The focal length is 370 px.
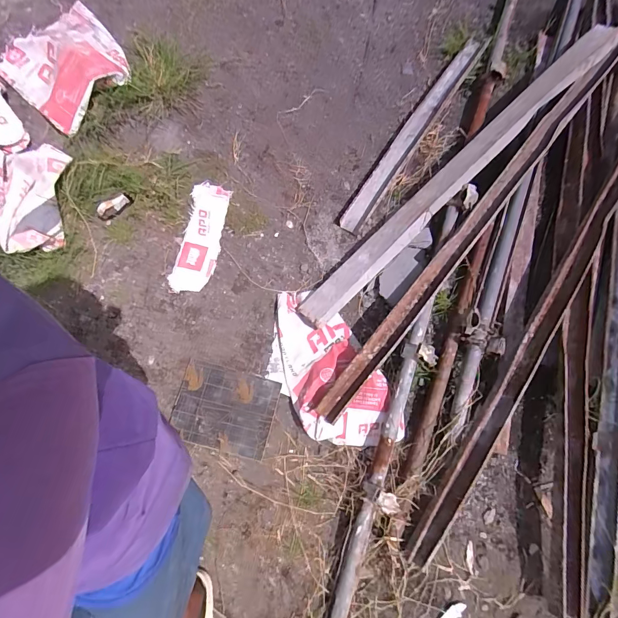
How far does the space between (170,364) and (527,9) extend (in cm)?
225.4

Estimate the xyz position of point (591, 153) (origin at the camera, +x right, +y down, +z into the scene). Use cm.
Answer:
(105.4, -58.2, 137.7)

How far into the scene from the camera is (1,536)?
0.296 ft

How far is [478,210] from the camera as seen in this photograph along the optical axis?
1.312 metres

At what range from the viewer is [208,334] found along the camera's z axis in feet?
4.091

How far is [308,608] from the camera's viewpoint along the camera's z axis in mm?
1040

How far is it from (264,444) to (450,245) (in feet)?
2.976

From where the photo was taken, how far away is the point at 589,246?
1.279 meters

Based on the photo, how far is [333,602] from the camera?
3.419 ft

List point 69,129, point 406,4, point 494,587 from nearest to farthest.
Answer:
point 494,587
point 69,129
point 406,4

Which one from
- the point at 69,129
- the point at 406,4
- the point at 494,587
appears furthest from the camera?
the point at 406,4

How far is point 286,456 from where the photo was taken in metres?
1.174

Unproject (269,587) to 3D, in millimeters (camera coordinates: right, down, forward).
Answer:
(-114, 797, 1059)

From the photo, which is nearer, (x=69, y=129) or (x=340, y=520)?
(x=340, y=520)

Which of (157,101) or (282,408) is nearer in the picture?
(282,408)

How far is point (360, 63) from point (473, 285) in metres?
1.027

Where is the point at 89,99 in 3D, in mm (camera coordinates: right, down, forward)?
(-794, -759, 1335)

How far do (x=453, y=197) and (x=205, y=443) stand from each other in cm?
117.4

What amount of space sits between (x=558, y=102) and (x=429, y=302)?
91.3cm

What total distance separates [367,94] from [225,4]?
0.727 m

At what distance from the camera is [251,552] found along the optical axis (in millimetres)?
1084

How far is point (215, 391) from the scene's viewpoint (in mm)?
1190
